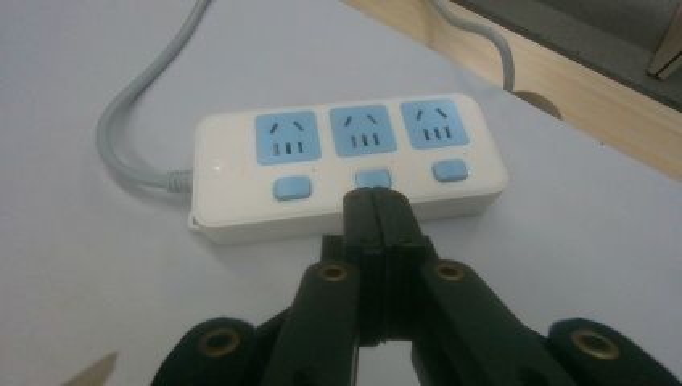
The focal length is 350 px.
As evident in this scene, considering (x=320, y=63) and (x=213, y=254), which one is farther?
(x=320, y=63)

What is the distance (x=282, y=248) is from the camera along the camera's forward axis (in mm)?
193

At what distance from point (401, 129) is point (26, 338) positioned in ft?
0.71

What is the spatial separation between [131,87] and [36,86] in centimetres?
6.9

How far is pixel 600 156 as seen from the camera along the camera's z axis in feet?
0.77

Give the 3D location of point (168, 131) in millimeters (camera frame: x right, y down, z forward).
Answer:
(-112, -40, 227)

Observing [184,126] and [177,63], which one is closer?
[184,126]

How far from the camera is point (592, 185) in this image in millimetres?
223

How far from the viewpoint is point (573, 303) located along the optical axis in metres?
0.19

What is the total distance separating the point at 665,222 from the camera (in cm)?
21.3

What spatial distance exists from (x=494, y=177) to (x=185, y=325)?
0.18 meters

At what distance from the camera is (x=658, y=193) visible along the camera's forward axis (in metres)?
0.22

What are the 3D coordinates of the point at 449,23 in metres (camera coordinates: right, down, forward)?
(0.091, -0.141, 0.290)

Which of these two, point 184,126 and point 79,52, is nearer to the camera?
point 184,126

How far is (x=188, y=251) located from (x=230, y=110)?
0.10 meters

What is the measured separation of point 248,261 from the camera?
0.19 metres

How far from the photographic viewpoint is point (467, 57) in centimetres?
30.4
